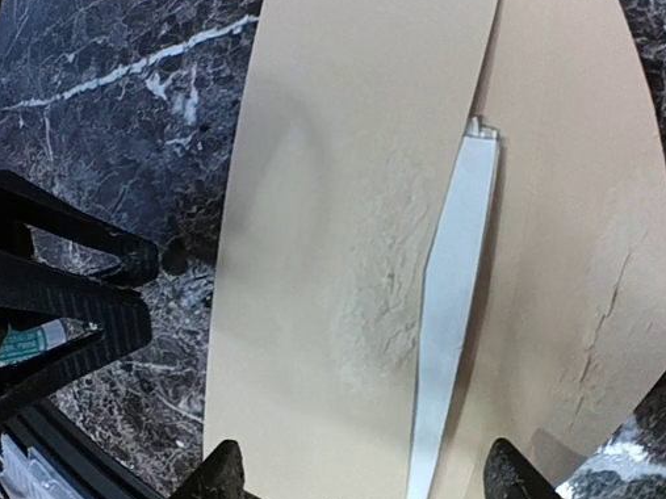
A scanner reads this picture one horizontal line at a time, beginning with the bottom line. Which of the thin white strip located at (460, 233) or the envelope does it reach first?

The thin white strip.

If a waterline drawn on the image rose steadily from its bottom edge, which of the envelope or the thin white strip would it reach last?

The envelope.

